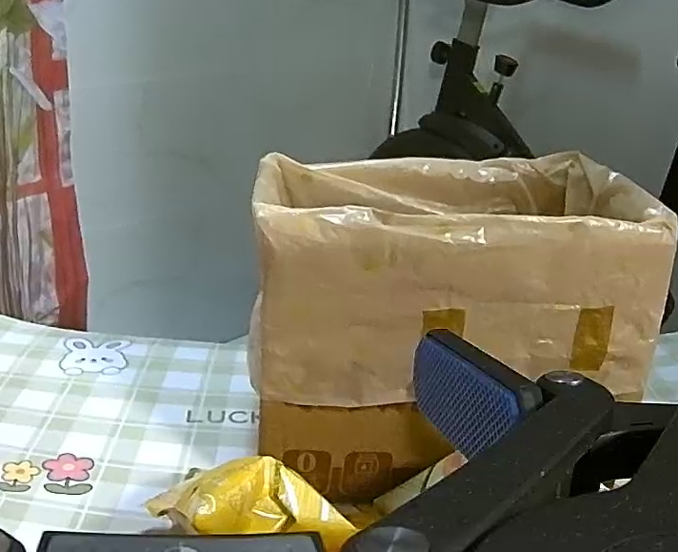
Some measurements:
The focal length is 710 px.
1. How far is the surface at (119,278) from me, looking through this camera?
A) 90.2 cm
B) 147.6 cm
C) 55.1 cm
B
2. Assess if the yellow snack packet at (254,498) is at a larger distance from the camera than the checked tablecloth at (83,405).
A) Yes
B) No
B
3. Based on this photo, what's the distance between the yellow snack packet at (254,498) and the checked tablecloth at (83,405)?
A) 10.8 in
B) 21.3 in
A
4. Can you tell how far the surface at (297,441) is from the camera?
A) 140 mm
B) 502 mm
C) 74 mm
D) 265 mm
B
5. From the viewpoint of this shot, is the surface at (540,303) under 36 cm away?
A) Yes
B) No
B
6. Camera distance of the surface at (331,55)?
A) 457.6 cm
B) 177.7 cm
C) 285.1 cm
B
